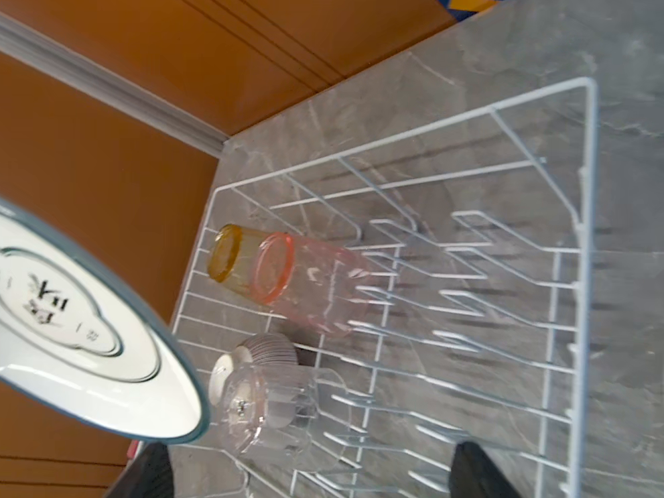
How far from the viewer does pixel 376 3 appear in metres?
0.518

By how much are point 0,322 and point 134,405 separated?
8.2 cm

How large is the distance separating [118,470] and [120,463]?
0.011 metres

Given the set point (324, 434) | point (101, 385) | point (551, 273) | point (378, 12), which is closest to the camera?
point (101, 385)

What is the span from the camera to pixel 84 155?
815mm

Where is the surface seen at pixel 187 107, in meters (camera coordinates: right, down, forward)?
(-0.291, -0.269, 0.879)

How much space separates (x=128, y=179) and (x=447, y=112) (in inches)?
25.85

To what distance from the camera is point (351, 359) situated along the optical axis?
1.382 ft

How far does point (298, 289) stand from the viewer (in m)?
0.397

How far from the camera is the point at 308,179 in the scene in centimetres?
63.0

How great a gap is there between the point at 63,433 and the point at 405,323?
69.2cm

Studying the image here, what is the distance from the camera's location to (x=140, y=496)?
0.078 metres

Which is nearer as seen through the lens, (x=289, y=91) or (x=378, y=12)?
(x=378, y=12)

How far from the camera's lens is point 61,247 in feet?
0.572

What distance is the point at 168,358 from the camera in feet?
0.643

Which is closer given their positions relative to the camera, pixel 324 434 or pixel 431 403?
pixel 431 403

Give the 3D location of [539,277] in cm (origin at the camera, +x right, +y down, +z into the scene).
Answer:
(15.1, 1.8, 33.9)

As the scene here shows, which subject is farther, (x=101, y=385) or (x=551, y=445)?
(x=551, y=445)

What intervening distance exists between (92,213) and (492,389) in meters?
0.757

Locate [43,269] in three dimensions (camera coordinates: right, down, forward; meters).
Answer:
(-0.123, 0.008, 0.189)

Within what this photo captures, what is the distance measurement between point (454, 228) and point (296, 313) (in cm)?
15.9

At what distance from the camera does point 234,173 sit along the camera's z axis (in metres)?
0.843

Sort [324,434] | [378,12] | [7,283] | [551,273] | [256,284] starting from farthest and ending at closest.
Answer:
1. [378,12]
2. [324,434]
3. [256,284]
4. [551,273]
5. [7,283]
